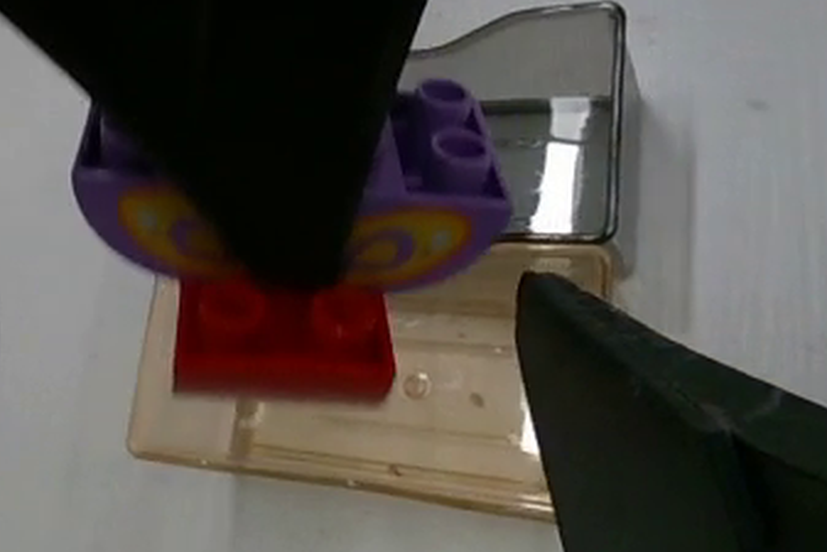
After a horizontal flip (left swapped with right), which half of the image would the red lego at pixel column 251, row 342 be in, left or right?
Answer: Right.
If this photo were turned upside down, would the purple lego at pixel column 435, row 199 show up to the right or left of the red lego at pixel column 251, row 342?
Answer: Left.
